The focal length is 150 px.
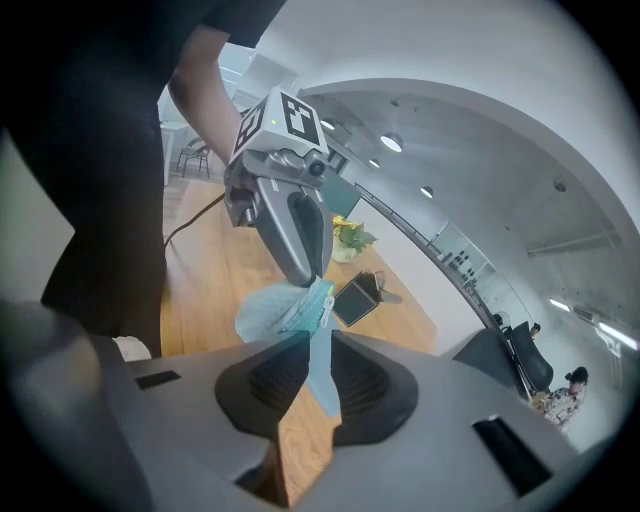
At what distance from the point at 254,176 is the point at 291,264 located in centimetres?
8.5

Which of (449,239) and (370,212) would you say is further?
(449,239)

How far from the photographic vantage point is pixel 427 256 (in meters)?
0.729

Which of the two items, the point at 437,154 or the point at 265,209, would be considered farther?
the point at 437,154

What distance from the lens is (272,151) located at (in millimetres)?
121

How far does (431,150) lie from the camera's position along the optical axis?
2.868 meters

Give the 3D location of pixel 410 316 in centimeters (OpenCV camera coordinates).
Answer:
(39.8, 27.3, 59.8)

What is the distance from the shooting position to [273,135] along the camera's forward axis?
0.103 metres

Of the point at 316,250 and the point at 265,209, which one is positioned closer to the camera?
the point at 265,209

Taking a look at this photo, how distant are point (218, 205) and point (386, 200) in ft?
18.130

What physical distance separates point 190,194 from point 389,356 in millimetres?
699

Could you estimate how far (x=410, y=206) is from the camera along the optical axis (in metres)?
4.611

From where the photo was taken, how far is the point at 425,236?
476.1 cm

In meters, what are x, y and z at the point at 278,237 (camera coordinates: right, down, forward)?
(-0.036, -0.015, 0.122)

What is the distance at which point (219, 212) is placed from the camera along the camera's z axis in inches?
18.00

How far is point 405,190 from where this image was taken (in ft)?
14.589

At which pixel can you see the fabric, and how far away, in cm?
[317, 372], 25.3 cm

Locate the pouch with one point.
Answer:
(277,306)

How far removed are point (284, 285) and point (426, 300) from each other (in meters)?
0.871
